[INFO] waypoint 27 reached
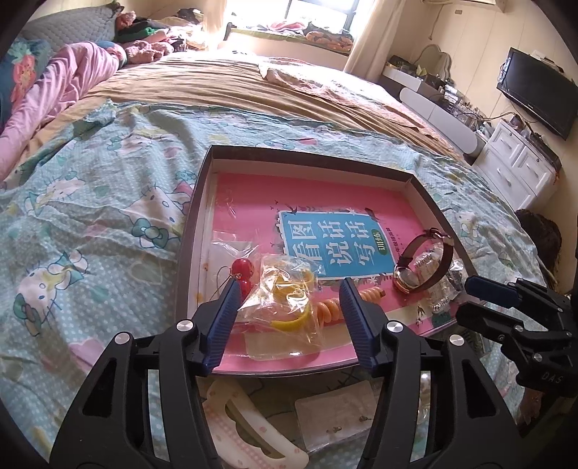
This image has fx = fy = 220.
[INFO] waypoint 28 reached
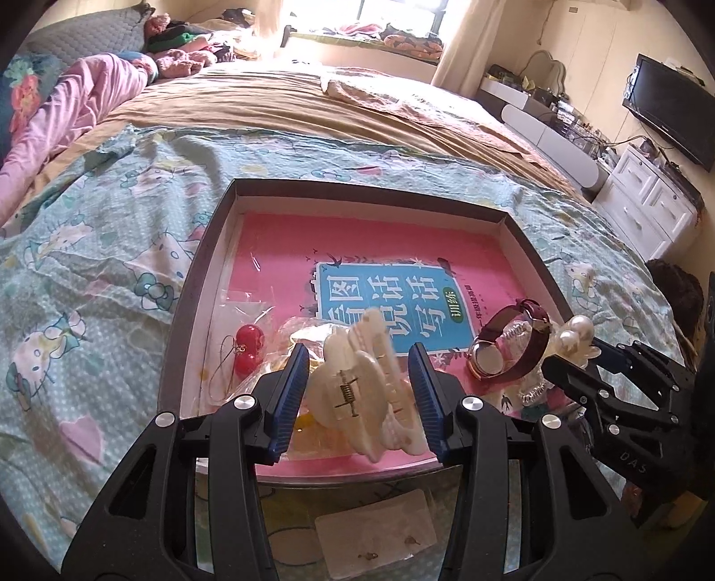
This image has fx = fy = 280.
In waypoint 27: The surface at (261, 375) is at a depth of 100 mm.
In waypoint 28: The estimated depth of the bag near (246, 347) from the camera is 141 mm.
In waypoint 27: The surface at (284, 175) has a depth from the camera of 273 mm.
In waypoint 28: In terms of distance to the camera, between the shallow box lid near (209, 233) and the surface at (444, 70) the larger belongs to the surface at (444, 70).
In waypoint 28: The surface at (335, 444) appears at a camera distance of 120 mm.
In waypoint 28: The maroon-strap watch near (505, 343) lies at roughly 191 mm from the camera.
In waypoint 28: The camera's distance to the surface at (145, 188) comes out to 247 mm.
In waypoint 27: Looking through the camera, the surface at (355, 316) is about 91 mm away.
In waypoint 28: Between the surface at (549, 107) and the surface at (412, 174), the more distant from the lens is the surface at (549, 107).
